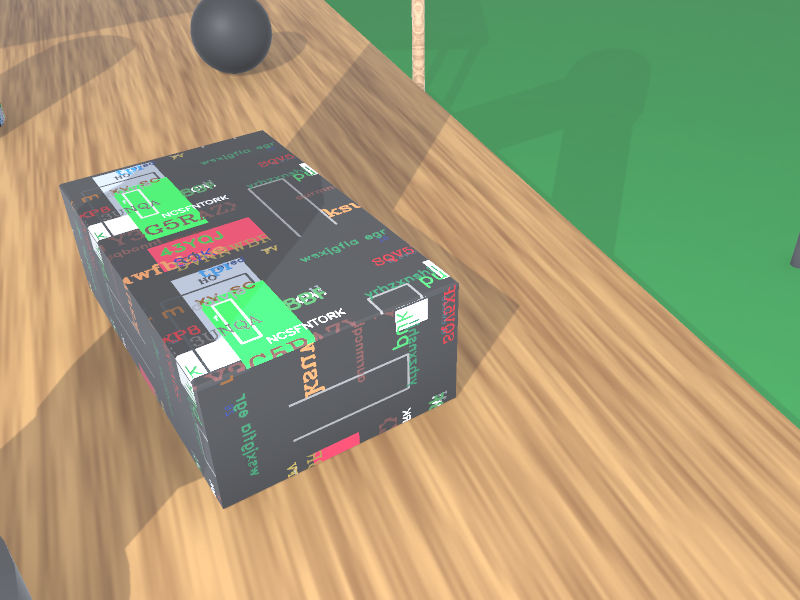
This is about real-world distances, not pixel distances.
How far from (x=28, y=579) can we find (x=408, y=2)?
3.139 meters

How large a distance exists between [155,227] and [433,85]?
7.214ft

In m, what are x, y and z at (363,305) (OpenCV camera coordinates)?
(-0.012, 0.002, 0.276)

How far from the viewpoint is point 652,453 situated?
0.294 m

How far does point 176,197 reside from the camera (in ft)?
1.119

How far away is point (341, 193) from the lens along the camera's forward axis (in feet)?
1.118

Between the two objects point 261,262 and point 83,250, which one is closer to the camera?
point 261,262

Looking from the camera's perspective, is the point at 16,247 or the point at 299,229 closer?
the point at 299,229

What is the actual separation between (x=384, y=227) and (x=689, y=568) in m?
0.162

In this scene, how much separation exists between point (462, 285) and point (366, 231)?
8.3 centimetres

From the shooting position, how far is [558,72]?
2489mm

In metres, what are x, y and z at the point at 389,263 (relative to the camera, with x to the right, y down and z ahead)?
(-0.004, -0.013, 0.296)

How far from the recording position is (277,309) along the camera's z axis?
275 millimetres

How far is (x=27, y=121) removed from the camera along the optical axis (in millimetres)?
553

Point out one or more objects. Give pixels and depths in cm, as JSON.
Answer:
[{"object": "box", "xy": [263, 307], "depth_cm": 27.6}]

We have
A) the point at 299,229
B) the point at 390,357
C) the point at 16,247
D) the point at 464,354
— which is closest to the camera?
the point at 390,357

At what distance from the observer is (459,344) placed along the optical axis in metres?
0.347

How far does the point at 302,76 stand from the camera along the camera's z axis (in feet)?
2.007
